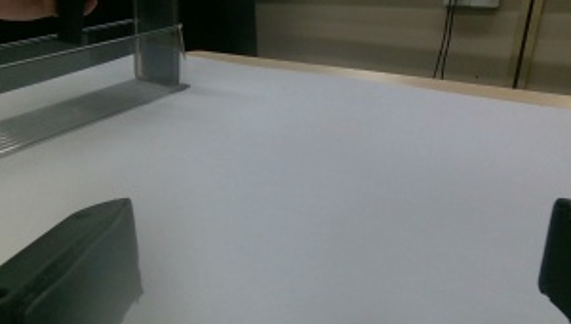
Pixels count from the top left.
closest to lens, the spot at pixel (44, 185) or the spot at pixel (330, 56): the spot at pixel (44, 185)
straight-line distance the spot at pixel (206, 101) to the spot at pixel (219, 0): 1.06 m
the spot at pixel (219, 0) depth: 1.41 m
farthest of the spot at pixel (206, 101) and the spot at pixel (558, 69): the spot at pixel (558, 69)
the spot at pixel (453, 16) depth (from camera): 1.43 m
